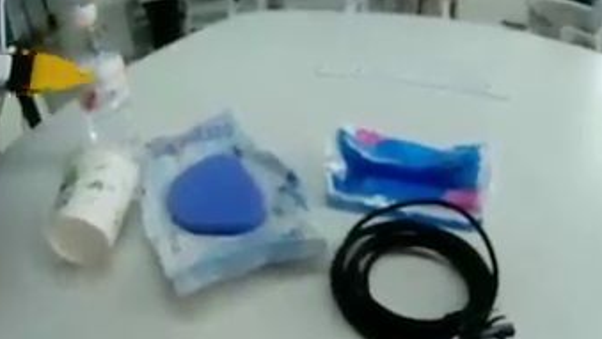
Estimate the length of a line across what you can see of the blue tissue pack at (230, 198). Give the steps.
Actual span ≈ 13.2 cm
Edges: (146, 232), (295, 174)
Span in the image = √((295 - 146)² + (232 - 174)²) = 160 px
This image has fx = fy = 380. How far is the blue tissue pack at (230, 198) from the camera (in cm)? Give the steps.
Distance from the camera = focal length · actual span / span in the image = 380 · 13.2 / 160 = 31.4 cm
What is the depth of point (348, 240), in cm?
25.2
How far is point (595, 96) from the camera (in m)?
0.477
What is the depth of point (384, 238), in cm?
24.9
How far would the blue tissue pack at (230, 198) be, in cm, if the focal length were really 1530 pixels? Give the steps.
Distance from the camera = focal length · actual span / span in the image = 1530 · 13.2 / 160 = 126.2 cm
